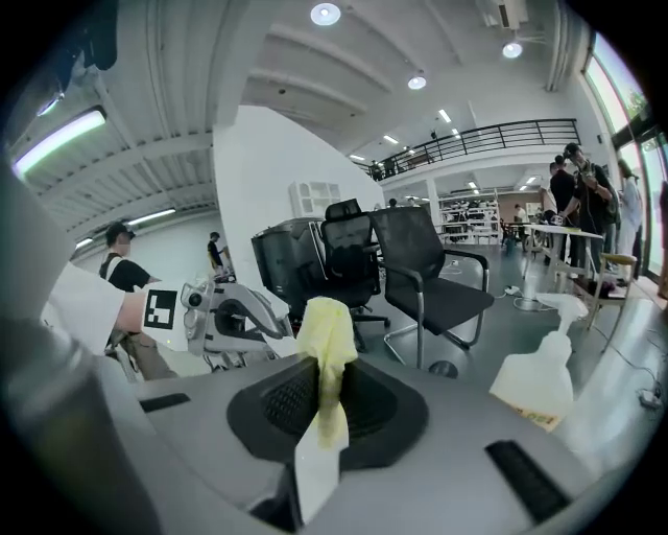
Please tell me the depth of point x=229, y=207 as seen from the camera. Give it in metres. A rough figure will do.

1.38 metres

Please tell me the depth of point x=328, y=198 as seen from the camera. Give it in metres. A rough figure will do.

2.89 metres

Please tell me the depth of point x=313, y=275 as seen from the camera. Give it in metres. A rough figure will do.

1.41 metres

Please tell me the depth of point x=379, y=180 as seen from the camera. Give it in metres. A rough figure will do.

5.60 metres

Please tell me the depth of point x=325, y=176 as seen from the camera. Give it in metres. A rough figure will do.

2.90 metres

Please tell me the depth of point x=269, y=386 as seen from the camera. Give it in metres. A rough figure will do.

0.06 metres

